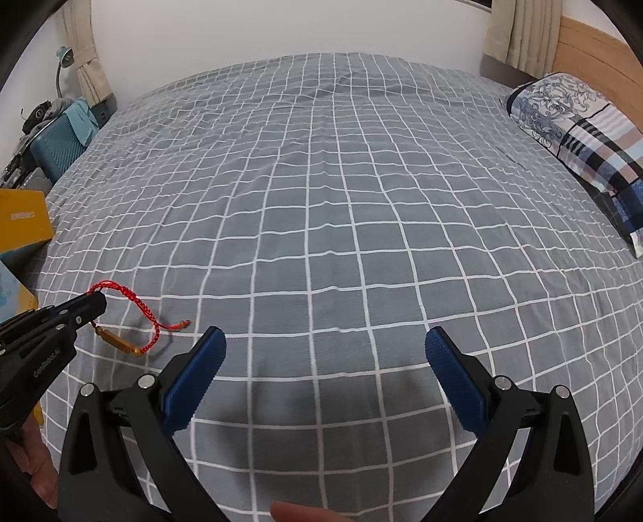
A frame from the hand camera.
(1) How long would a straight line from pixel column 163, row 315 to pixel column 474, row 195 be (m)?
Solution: 0.388 m
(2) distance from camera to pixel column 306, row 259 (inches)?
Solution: 8.8 in
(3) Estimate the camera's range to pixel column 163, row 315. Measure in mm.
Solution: 186 mm
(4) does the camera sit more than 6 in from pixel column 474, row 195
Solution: yes
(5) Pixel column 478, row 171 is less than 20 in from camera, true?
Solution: yes
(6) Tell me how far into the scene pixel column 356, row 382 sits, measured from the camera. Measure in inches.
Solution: 6.3 in
